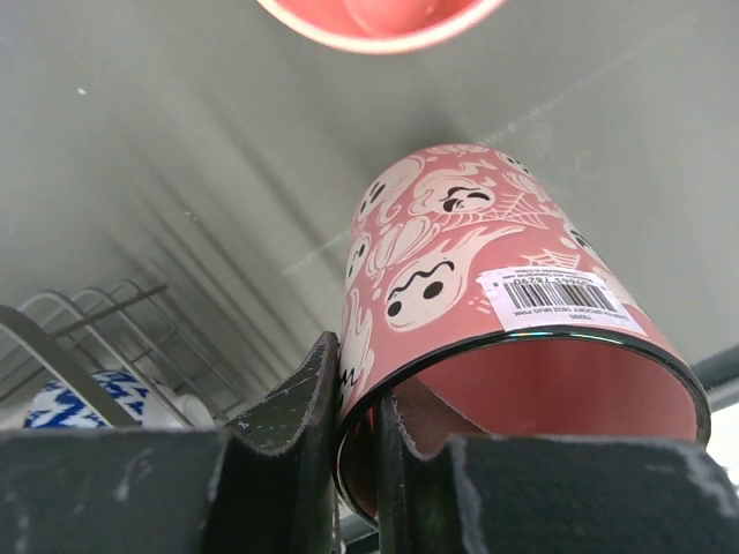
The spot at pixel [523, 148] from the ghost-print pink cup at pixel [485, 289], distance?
6.5 inches
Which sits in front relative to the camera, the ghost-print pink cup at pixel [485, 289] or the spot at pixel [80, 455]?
the spot at pixel [80, 455]
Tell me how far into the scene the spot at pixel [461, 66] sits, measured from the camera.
8.7 inches
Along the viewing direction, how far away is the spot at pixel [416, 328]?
3.7 inches
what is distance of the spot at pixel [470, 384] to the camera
6.1 inches
